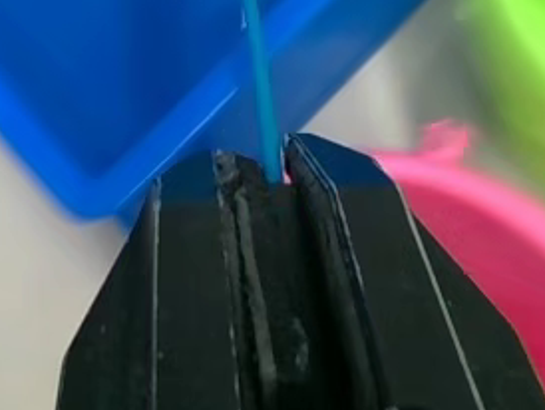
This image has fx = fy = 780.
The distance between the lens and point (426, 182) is 0.178 m.
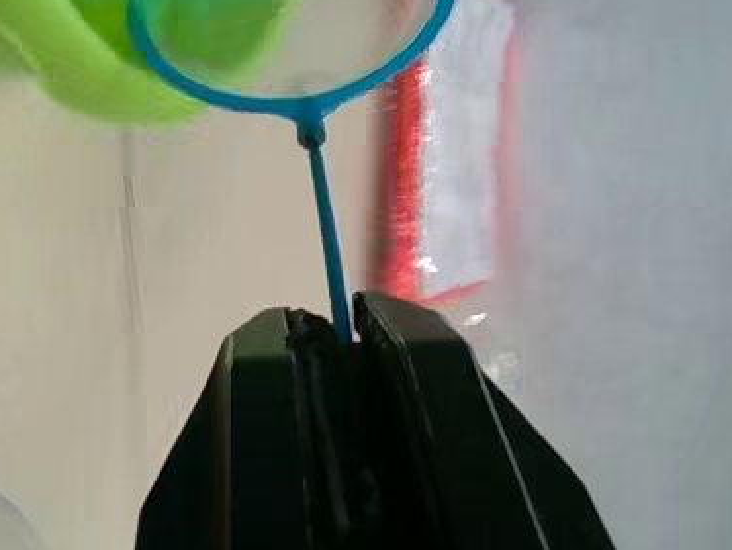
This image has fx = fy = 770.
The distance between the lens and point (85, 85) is 0.176 m.
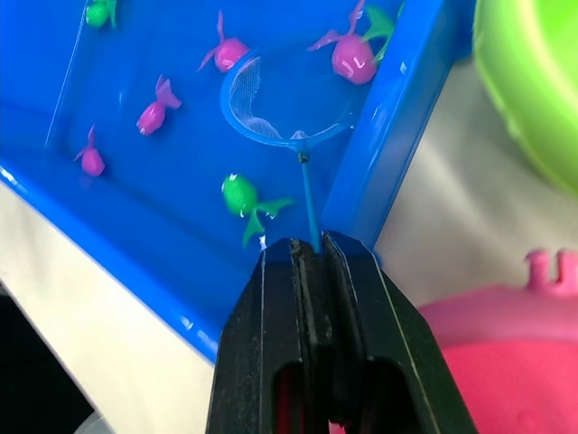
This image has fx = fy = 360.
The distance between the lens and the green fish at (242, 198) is 0.180 m.
